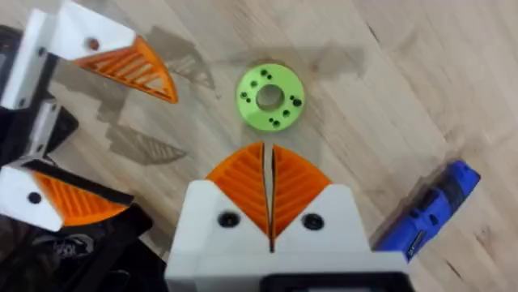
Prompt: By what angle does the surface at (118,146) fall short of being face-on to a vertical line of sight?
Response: 0°

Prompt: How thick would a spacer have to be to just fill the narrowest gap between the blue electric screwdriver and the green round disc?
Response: 8.5 inches

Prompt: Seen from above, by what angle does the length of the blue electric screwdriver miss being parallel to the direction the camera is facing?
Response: 38°

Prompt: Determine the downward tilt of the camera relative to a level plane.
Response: 73°

